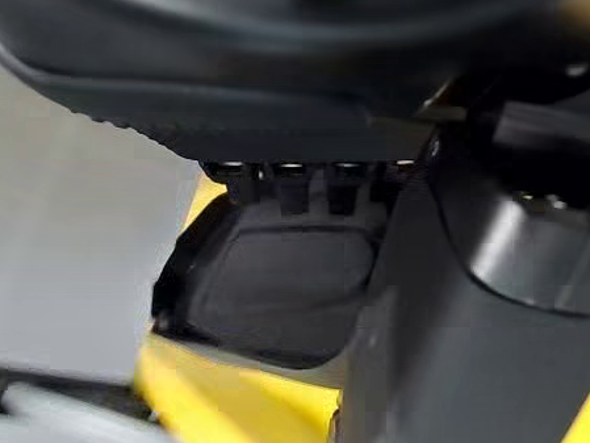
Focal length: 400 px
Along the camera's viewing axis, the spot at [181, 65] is 6 cm out.
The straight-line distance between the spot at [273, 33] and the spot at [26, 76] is 4 cm.
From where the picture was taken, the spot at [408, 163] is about 9 cm away.
